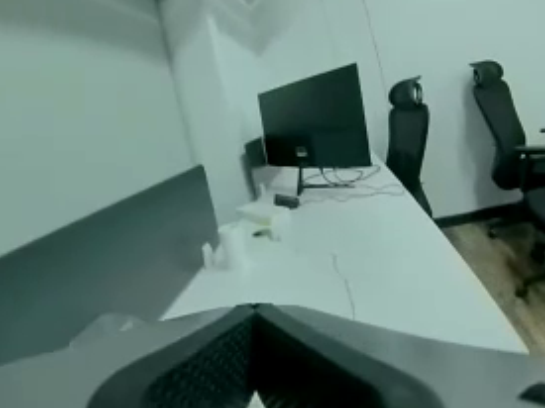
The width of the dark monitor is 35 cm.
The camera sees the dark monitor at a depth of 115 cm.
